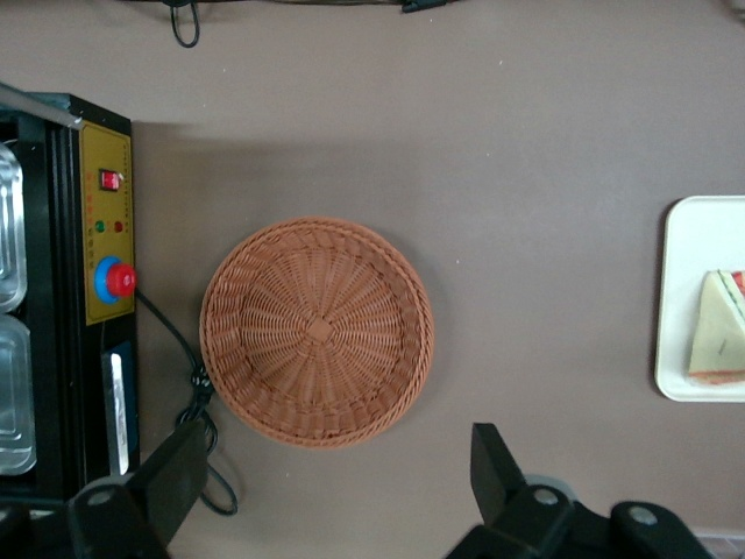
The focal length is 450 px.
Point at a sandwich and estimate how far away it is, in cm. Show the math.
Pixel: (719, 340)
Edges: (716, 270), (716, 383)
Size in pixels = 383 - 270 = 113 px
Real size ≈ 14.5 cm
Depth = focal length · real size / size in pixels = 450 · 14.5 / 113 = 57.7 cm
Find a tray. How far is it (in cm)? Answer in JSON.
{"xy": [687, 291], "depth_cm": 57.8}
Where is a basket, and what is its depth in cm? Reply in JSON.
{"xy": [317, 331], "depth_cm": 59.7}
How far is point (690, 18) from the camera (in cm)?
54.5
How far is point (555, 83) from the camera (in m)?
0.562
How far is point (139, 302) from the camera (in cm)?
62.1
